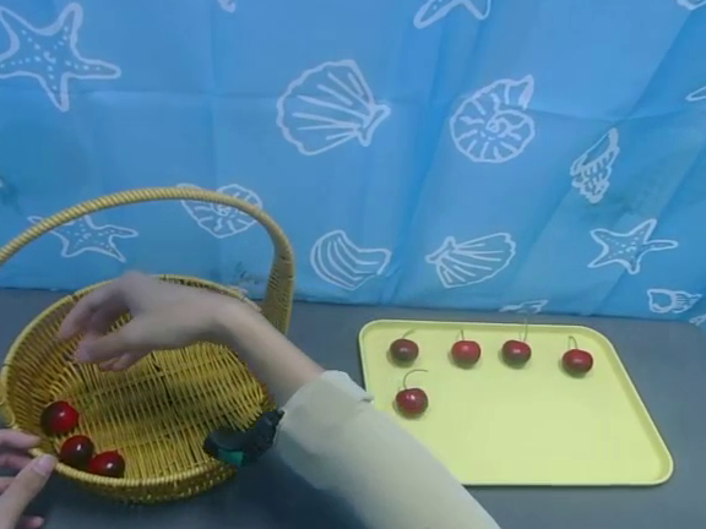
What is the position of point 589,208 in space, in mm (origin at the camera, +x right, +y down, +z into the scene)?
(243, -63, 633)

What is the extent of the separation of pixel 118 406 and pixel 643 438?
53.6 centimetres

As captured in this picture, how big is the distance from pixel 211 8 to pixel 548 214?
1.290 feet

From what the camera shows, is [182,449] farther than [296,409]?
Yes

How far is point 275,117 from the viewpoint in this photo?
52.2cm

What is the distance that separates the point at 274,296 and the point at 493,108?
269mm

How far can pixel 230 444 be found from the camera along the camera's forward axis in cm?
41.4

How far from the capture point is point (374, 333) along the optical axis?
683mm

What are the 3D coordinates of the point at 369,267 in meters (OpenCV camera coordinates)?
(0.017, 0.004, 0.657)

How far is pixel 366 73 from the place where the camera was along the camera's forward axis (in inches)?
19.96

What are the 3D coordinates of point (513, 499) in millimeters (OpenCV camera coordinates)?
(155, 252, 555)

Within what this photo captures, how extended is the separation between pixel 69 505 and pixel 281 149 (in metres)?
0.41

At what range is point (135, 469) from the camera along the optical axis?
0.50m

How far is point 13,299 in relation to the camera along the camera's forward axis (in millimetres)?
691

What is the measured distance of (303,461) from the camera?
0.39m

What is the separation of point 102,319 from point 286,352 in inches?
7.51

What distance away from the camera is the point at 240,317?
41.9cm

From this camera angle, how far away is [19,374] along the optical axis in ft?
1.69

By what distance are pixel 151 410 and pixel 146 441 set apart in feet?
0.13

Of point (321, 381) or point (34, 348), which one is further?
point (34, 348)
